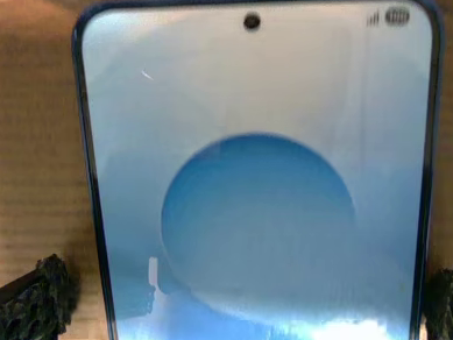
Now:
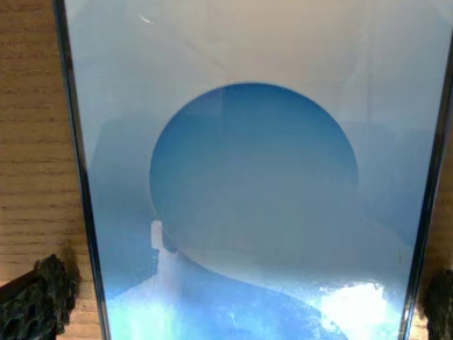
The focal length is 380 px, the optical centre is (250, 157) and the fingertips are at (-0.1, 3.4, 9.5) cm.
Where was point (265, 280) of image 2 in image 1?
[270, 316]
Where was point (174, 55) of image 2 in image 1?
[179, 111]
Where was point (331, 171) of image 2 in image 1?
[328, 212]
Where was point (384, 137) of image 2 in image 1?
[377, 179]
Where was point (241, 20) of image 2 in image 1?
[241, 79]
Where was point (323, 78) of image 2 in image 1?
[317, 127]
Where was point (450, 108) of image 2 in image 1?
[434, 147]
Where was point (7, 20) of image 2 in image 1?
[28, 74]
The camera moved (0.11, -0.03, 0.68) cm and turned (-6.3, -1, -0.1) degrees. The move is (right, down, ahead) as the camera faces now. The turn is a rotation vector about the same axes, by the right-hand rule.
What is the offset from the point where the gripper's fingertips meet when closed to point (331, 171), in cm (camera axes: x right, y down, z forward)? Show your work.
Same point in image 1: (328, 212)
Lens distortion: small
Without the rotation = (328, 212) rotated by (6.3, 1, 0.1) degrees = (334, 170)
Shift in x = 334 - 331 = 3 px, too small to triangulate
Depth by eye ≈ 8.4 cm
Right of the camera = (x - centre x) * depth / focal length = (331 - 250) * 8.4 / 380 = 1.8 cm
Down from the camera = (y - centre y) * depth / focal length = (171 - 157) * 8.4 / 380 = 0.3 cm
From the fingertips = (right, down, depth) - fingertips = (1.8, 0.3, 8.4) - (-0.1, 3.4, 9.5) = (1.9, -3.1, -1.1) cm
Is that point where the fingertips would close? no
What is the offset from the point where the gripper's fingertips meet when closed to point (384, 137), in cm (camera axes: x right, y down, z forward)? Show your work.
Same point in image 1: (377, 179)
Lens distortion: small
Without the rotation = (377, 179) rotated by (6.3, 1, 0.1) degrees = (384, 137)
Shift in x = 384 - 384 = 0 px, too small to triangulate
Depth by eye ≈ 8.2 cm
Right of the camera = (x - centre x) * depth / focal length = (384 - 250) * 8.2 / 380 = 2.9 cm
Down from the camera = (y - centre y) * depth / focal length = (137 - 157) * 8.2 / 380 = -0.4 cm
From the fingertips = (right, down, depth) - fingertips = (2.9, -0.4, 8.2) - (-0.1, 3.4, 9.5) = (3.0, -3.8, -1.3) cm
Is that point where the fingertips would close? no
